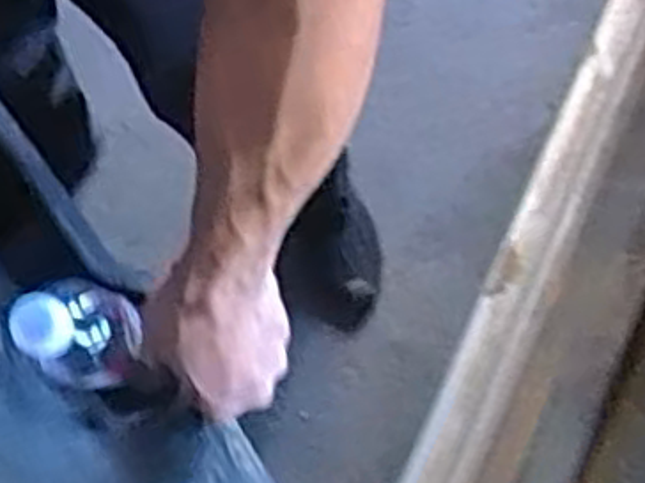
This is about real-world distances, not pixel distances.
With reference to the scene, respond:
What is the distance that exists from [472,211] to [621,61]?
1.478 ft

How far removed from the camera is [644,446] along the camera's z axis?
0.955 m

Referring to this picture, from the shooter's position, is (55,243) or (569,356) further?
(569,356)

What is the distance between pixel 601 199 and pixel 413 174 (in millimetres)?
545

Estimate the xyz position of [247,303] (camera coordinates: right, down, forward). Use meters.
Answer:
(-0.044, 0.038, 0.652)

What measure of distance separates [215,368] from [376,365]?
782mm

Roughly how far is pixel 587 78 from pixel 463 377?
326 mm

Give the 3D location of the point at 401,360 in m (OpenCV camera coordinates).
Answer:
(0.104, 0.156, 1.420)

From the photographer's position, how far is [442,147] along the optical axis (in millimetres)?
1551

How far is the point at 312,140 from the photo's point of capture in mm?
475

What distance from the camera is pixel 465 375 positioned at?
0.996 metres

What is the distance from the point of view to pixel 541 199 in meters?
1.034

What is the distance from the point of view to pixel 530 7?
1609 millimetres

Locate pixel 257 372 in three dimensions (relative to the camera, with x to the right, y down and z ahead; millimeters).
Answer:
(-40, 82, 677)

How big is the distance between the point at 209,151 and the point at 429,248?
96.2 cm

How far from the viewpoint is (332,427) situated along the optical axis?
141.9 centimetres

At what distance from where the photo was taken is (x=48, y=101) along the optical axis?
1.157 metres

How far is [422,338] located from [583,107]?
0.457 m

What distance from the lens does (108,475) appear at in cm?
63.5
